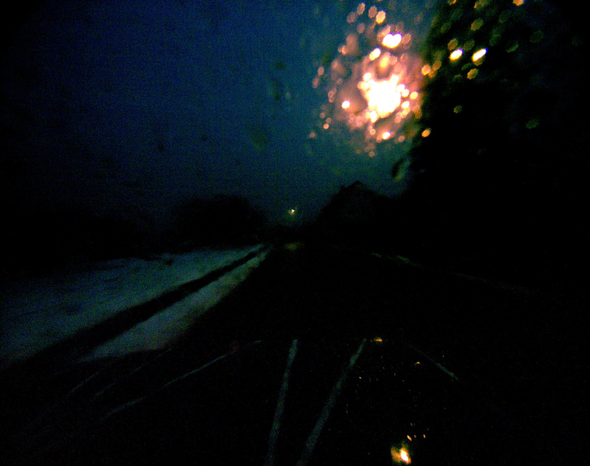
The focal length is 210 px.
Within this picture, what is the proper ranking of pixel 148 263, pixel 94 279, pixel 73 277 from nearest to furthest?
1. pixel 94 279
2. pixel 73 277
3. pixel 148 263

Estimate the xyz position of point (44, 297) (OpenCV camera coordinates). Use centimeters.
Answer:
(-873, 213, 718)

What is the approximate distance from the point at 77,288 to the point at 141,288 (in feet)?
13.7

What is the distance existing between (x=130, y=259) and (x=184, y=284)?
2742 centimetres

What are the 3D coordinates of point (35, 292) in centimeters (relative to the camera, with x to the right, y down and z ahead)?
(-1115, 243, 888)

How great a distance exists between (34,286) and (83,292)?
704 centimetres

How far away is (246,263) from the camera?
1138 centimetres

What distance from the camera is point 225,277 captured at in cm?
772

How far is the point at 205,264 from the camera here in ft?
36.4

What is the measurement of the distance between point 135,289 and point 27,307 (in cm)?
271

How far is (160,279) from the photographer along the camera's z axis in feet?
24.8

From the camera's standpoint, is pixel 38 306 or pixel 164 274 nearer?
pixel 38 306

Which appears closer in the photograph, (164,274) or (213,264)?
(164,274)

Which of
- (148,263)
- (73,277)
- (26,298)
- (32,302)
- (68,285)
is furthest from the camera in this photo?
(148,263)

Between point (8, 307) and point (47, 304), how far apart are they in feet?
4.62

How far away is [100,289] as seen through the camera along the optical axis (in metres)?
7.18

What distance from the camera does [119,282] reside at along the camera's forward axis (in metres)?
8.06

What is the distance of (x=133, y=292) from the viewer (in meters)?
5.74

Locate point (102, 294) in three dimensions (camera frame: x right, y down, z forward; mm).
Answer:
(-5782, 1761, 6189)

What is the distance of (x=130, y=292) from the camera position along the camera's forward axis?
5.76 metres

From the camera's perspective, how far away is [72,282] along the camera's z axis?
36.0 feet

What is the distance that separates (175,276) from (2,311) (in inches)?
161
